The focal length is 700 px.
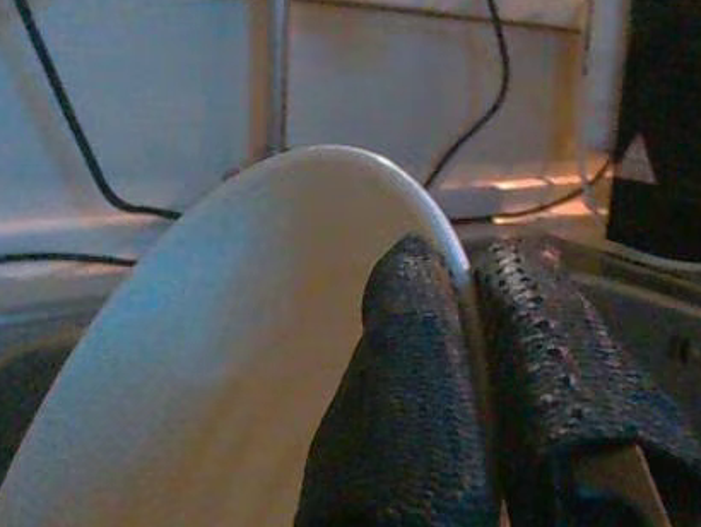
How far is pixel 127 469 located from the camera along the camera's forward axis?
0.184 m

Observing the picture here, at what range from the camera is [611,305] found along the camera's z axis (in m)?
0.529

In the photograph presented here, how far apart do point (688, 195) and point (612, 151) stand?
0.261 feet

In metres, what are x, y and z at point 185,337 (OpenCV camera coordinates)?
(-0.042, 0.019, 0.185)

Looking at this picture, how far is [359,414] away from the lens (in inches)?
2.57

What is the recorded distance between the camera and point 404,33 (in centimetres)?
57.8

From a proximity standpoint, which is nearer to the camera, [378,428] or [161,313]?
[378,428]

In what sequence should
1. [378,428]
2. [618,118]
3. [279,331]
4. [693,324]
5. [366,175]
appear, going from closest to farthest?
[378,428] → [366,175] → [279,331] → [693,324] → [618,118]

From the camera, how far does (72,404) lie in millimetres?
184

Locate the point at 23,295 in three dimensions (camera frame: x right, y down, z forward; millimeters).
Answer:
(-199, 19, 440)

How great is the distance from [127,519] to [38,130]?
1.111 ft

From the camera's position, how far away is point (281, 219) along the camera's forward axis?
16.3 cm

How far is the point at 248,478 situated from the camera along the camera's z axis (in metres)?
0.176

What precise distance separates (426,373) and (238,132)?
473 mm

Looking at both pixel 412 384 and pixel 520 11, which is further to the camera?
pixel 520 11

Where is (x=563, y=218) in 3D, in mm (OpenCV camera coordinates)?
(211, -44, 667)

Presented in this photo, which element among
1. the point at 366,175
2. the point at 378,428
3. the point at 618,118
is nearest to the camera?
the point at 378,428

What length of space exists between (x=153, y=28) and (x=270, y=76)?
8.4 cm

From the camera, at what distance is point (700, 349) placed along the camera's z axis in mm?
468

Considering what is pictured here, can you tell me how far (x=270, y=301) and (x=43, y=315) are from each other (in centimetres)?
29.4

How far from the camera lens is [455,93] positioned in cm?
63.4

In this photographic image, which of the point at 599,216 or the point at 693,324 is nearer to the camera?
the point at 693,324

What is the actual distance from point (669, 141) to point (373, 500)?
0.550 meters
